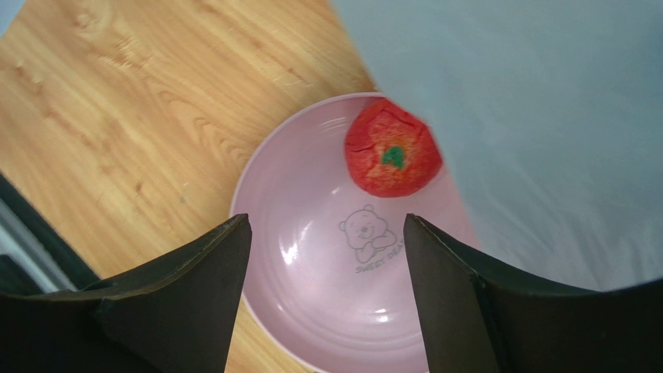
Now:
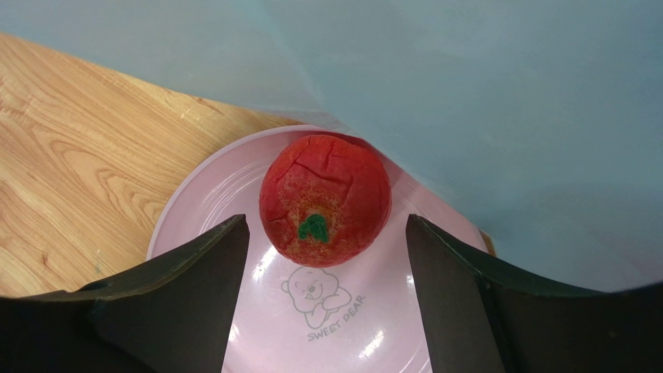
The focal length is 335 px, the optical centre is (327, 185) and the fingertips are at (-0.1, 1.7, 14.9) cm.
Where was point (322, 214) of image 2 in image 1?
[401, 147]
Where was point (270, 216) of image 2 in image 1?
[359, 147]
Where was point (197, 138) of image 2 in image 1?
[283, 100]
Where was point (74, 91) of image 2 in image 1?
[186, 54]
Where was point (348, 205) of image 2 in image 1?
[421, 144]
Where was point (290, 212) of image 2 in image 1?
[376, 144]
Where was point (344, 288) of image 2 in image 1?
[391, 231]
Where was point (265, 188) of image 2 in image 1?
[355, 127]
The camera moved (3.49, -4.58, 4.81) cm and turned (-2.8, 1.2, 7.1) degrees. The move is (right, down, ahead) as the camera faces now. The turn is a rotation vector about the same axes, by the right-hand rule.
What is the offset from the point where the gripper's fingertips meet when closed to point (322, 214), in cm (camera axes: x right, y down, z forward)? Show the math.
In image 1: (401, 147)
Lens distortion: small
Corrected for the turn = (401, 147) rotated by (2.8, -1.2, -7.1) degrees = (388, 122)
Shift in y = 122 - 214 = -92 px
Pixels from centre = 122 - 185 = -63 px
Depth = (focal length * move down - pixels from centre * move ahead) / shift = (335 * (-4.58) - (-63) * 4.81) / (-92) = (-1534.3 - (-303.03)) / (-92) = -1231.27 / (-92) = 13.4 cm
Right of the camera = (x - centre x) * depth / focal length = (322 - 327) * 13.4 / 335 = -0.2 cm
Down from the camera = (y - centre y) * depth / focal length = (214 - 185) * 13.4 / 335 = 1.2 cm
From the fingertips = (right, down, depth) - fingertips = (-0.2, 1.2, 13.4) - (-0.1, 1.7, 14.9) = (-0.1, -0.5, -1.5) cm
Would the fingertips close on that exact spot? maybe
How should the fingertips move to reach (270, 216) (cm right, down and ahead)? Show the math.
In image 1: (359, 147)
Lens distortion: small
Corrected for the turn = (359, 147) rotated by (2.8, -1.2, -7.1) degrees = (346, 127)
Shift in y = 127 - 216 = -89 px
Pixels from centre = 127 - 185 = -58 px
Depth = (focal length * move down - pixels from centre * move ahead) / shift = (335 * (-4.58) - (-58) * 4.81) / (-89) = (-1534.3 - (-278.98)) / (-89) = -1255.32 / (-89) = 14.1 cm
Right of the camera = (x - centre x) * depth / focal length = (270 - 327) * 14.1 / 335 = -2.4 cm
Down from the camera = (y - centre y) * depth / focal length = (216 - 185) * 14.1 / 335 = 1.3 cm
From the fingertips = (right, down, depth) - fingertips = (-2.4, 1.3, 14.1) - (-0.1, 1.7, 14.9) = (-2.3, -0.4, -0.8) cm
Would the fingertips close on that exact spot? maybe
